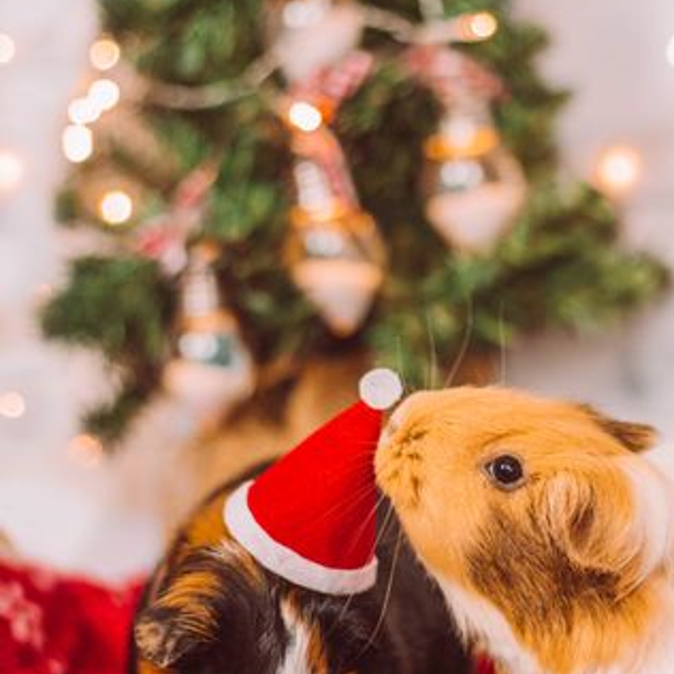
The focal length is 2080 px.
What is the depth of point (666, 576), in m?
0.74
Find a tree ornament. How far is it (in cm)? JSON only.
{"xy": [466, 154], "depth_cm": 107.5}
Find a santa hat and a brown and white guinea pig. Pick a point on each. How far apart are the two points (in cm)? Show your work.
Santa hat: pixel (321, 500), depth ≈ 73.3 cm
Brown and white guinea pig: pixel (649, 594), depth ≈ 73.6 cm
Difference in the image plane ≈ 12.1 cm
Depth difference = 73.6 - 73.3 = 0.3 cm
Total distance = √(difference in the image plane² + depth difference²) = √(12.1² + 0.3²) = 12.1 cm
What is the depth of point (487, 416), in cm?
75.0
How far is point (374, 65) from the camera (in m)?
1.11
